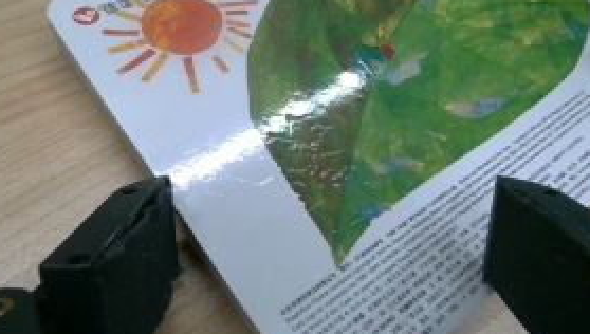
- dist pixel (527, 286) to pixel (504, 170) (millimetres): 38
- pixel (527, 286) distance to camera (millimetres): 81
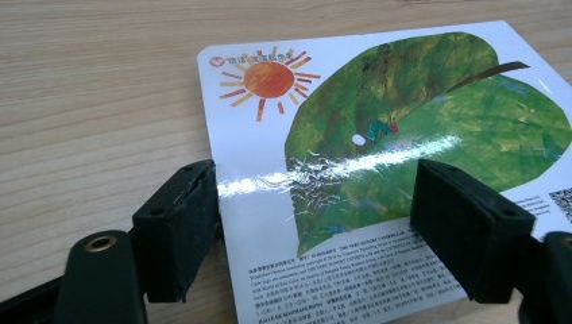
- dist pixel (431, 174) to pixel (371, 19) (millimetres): 138
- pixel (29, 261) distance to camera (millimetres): 96
